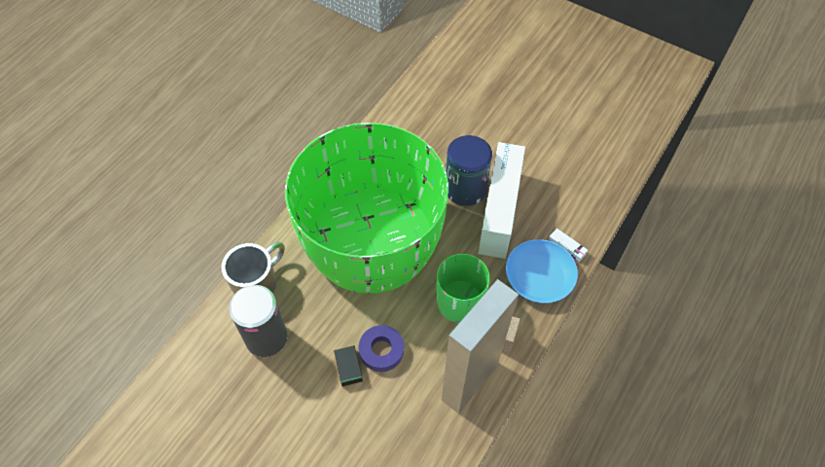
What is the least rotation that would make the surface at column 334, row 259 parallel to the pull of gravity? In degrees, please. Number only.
1
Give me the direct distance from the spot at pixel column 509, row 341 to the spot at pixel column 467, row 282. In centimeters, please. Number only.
13.9
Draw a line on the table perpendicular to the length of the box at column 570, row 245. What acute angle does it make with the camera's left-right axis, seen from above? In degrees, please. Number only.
49
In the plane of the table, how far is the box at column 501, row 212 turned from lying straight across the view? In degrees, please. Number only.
78
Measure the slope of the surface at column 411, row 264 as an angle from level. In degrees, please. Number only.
85
